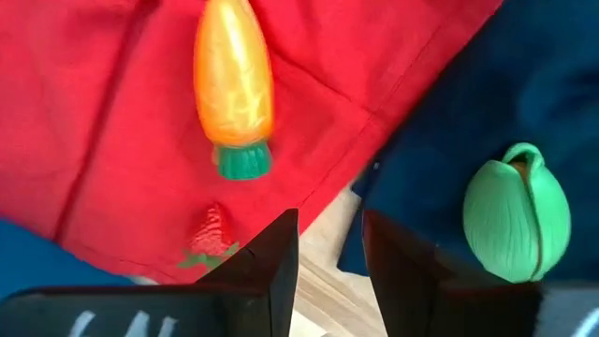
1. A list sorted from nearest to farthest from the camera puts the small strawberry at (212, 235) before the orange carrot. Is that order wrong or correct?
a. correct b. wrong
b
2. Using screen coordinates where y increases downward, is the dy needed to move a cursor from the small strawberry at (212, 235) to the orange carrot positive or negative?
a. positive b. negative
b
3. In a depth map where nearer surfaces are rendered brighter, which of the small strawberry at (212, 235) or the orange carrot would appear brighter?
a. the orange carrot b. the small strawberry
a
